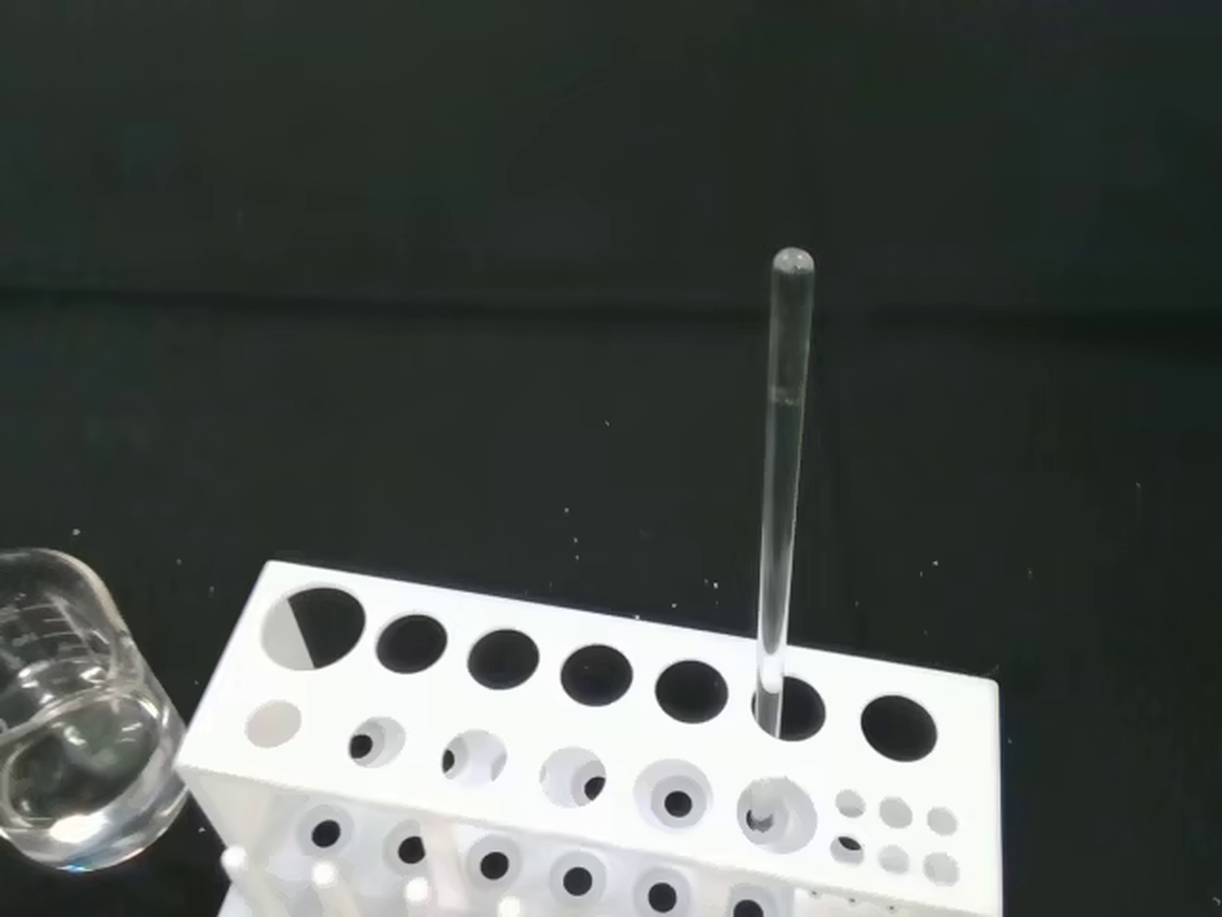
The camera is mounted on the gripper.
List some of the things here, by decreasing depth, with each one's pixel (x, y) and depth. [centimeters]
clear glass beaker: [90, 738]; 36.2 cm
white test tube rack: [358, 746]; 34.1 cm
glass stirring rod: [791, 308]; 22.9 cm

